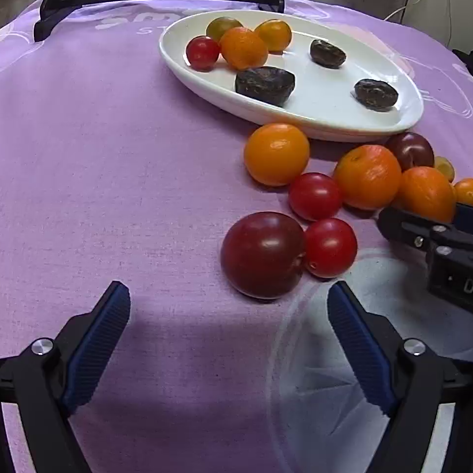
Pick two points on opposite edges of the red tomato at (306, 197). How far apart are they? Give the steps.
True size: about 3.0 cm
Endpoints: (288, 201), (340, 190)
Size in the image = sqrt((340 - 288)^2 + (201 - 190)^2) = 53 px
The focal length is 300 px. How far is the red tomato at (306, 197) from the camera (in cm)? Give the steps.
Distance = focal length * true size / size in the image = 300 * 3.0 / 53 = 17.0 cm
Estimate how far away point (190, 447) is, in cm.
9.5
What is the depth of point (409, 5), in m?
0.820
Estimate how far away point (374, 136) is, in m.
0.188
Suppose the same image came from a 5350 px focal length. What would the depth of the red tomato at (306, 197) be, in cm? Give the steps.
Distance = focal length * true size / size in the image = 5350 * 3.0 / 53 = 302.8 cm
